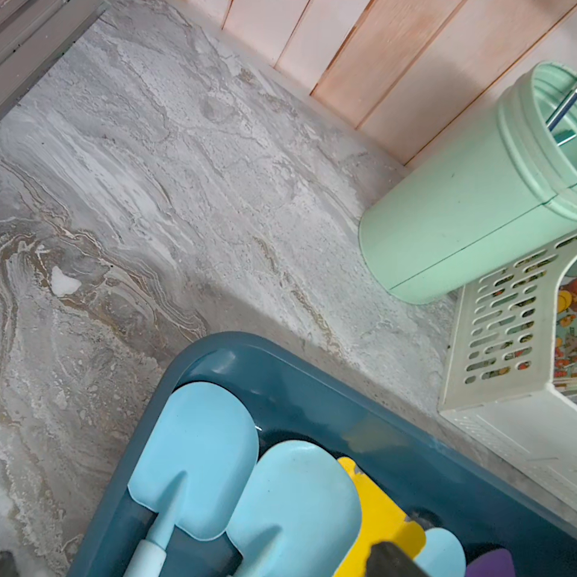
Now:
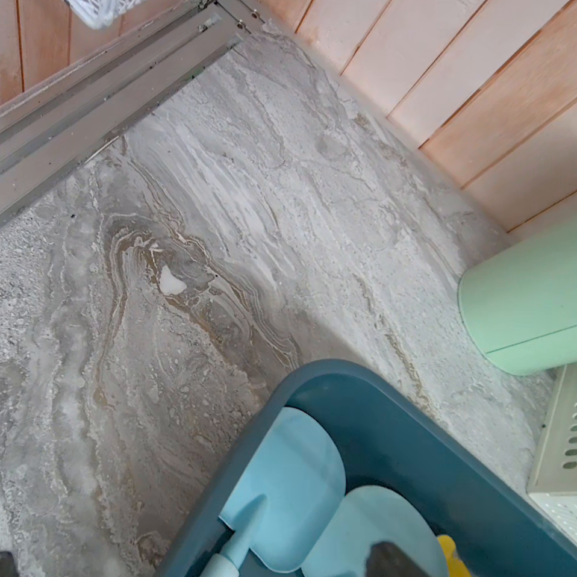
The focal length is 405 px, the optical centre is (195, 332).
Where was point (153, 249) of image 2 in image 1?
[40, 251]
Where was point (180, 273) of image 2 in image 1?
[73, 270]
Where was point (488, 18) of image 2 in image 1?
out of view
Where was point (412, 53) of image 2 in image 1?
out of view
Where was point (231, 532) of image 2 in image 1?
[155, 515]
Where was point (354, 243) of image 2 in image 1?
[252, 205]
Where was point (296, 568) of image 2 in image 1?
[221, 533]
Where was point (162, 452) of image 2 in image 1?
[77, 456]
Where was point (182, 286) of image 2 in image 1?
[77, 284]
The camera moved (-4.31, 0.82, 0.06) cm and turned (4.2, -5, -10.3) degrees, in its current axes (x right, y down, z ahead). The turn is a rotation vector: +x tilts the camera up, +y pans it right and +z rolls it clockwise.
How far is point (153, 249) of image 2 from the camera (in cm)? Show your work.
Same point in image 1: (40, 251)
Lens distortion: small
With the camera's turn undone = (40, 251) rotated by (-4.2, 5, 10.3) degrees = (94, 261)
Parallax in x = 94 - 153 = -59 px
Pixels from centre = 94 - 195 = -101 px
Depth = (focal length * move right - pixels from centre * move ahead) / parallax = (405 * (-4.31) - (-101) * 0.06) / (-59) = (-1745.55 - (-6.06)) / (-59) = -1739.49 / (-59) = 29.5 cm
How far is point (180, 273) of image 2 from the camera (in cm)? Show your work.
Same point in image 1: (73, 270)
Lens distortion: small
With the camera's turn undone = (73, 270) rotated by (-4.2, 5, 10.3) degrees = (121, 284)
Parallax in x = 121 - 180 = -59 px
Pixels from centre = 121 - 195 = -74 px
Depth = (focal length * move right - pixels from centre * move ahead) / parallax = (405 * (-4.31) - (-74) * 0.06) / (-59) = (-1745.55 - (-4.44)) / (-59) = -1741.11 / (-59) = 29.5 cm
